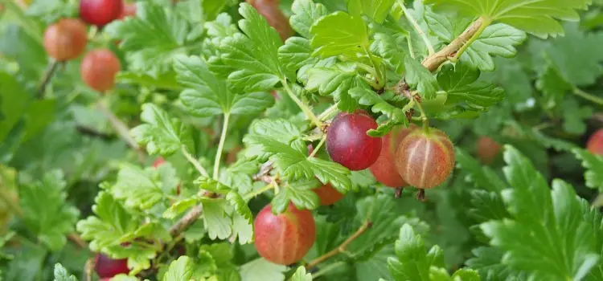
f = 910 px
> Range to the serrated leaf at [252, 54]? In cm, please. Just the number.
23.3
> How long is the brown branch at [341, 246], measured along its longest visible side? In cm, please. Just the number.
2.3
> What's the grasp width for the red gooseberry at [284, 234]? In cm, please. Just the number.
1.6
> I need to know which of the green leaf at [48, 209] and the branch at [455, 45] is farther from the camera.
green leaf
